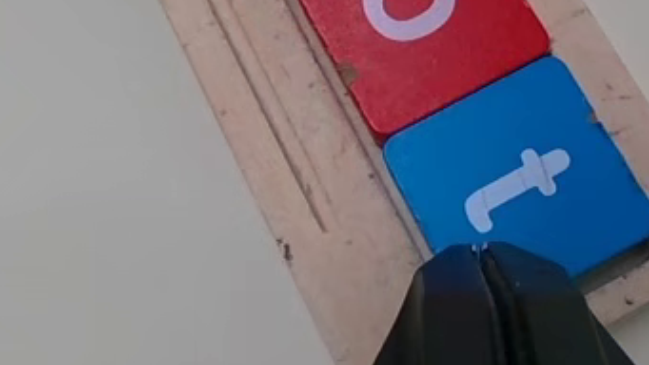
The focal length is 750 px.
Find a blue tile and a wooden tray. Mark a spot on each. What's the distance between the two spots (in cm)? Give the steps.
Blue tile: pixel (516, 166), depth ≈ 10.6 cm
Wooden tray: pixel (309, 160), depth ≈ 11.5 cm
Difference across the image ≈ 3.0 cm
Depth difference = 11.5 − 10.6 = 0.9 cm
Straight-line distance = √(difference across the image² + depth difference²) = √(3.0² + 0.9²) = 3.1 cm
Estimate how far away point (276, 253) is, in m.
0.116
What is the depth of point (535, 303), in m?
0.076
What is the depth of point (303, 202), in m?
0.113
